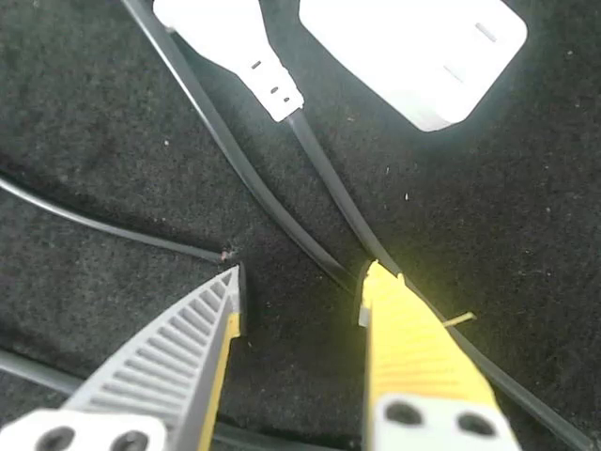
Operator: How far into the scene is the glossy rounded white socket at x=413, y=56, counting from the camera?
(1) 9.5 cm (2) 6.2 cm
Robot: (1)
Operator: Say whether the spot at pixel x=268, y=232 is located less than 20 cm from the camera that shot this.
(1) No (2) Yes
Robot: (2)
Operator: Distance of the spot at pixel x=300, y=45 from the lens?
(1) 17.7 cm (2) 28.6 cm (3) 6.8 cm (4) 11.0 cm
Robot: (4)
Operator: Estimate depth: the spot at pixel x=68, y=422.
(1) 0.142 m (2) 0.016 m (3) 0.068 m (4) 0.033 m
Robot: (3)
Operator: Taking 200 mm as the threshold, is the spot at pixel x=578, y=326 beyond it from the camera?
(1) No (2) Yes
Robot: (1)
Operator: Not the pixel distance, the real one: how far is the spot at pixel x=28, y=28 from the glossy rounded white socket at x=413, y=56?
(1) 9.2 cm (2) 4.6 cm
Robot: (1)
